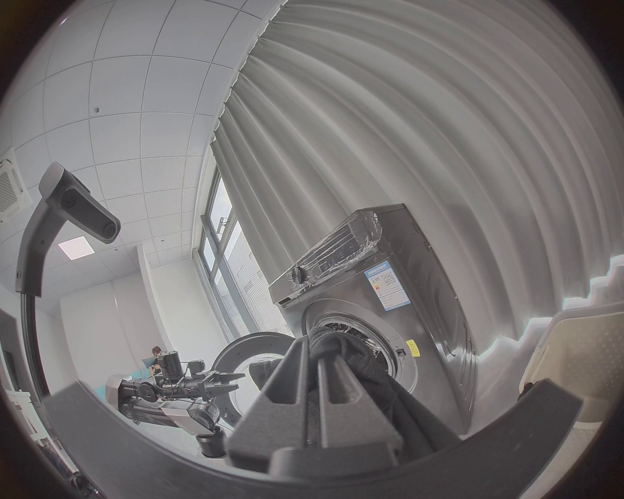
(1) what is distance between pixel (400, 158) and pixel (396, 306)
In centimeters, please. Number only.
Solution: 64.8
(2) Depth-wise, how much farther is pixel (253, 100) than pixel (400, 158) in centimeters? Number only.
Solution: 49.7
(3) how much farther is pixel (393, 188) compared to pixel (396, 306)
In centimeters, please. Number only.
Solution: 31.0
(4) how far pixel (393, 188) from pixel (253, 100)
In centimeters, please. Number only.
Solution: 145.2
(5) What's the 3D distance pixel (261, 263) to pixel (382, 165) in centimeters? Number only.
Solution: 123.1
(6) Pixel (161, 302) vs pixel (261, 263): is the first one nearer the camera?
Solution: no
